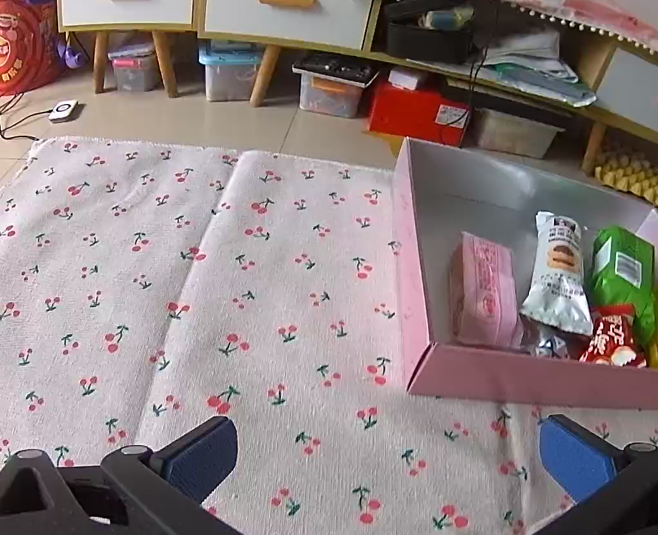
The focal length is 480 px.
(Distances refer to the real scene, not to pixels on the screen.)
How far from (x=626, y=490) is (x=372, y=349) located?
202mm

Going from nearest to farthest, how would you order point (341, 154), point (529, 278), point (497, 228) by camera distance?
point (529, 278) → point (497, 228) → point (341, 154)

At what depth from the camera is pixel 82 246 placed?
29.6 centimetres

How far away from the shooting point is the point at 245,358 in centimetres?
25.4

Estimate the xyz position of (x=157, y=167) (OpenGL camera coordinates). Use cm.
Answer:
(-13.9, 8.2, -36.7)

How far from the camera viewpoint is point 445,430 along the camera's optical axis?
23.4 centimetres

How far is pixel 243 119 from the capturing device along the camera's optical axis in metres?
1.079

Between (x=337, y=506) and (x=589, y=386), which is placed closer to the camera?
(x=337, y=506)

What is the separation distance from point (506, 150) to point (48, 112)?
1161 mm

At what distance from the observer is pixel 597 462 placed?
9.0 centimetres

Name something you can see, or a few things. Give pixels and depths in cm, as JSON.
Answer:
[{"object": "green pack", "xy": [621, 272], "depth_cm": 28.5}, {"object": "cherry-print cloth", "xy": [165, 288], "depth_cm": 27.9}, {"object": "pink pack", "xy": [482, 291], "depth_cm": 27.1}, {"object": "pink box", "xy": [522, 378], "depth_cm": 23.4}, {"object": "red box", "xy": [416, 111], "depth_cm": 105.2}, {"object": "red pack", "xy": [612, 338], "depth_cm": 25.2}]

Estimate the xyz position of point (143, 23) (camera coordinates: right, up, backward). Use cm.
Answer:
(-44.0, 56.3, -95.0)

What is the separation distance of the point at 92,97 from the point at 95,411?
1.127m

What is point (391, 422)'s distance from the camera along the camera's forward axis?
0.764 ft

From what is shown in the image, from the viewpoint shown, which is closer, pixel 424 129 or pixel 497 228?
pixel 497 228

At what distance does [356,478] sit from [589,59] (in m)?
1.129

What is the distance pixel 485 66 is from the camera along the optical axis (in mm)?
960

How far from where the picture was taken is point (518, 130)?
3.548 feet
